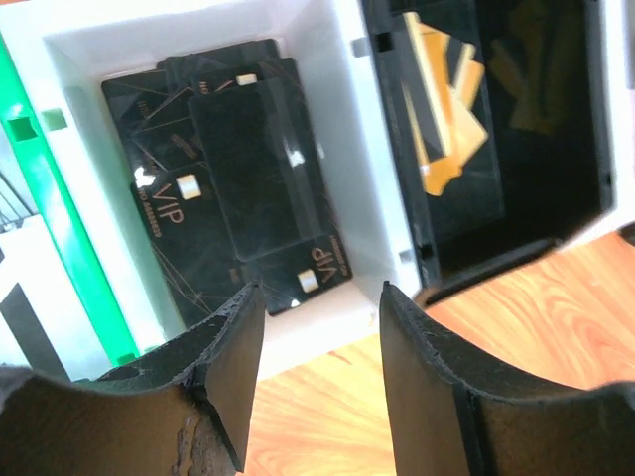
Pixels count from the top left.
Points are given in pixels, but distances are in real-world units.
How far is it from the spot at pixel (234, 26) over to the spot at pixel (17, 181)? 123 millimetres
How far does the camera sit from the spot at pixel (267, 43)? 219 millimetres
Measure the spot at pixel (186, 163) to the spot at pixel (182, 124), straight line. 19 millimetres
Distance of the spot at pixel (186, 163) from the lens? 214 millimetres
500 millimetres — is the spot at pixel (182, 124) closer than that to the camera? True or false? true
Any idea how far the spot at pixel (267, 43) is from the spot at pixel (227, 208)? 87 millimetres
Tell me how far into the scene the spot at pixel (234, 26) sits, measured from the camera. 188 millimetres
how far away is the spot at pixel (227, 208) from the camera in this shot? 223 millimetres
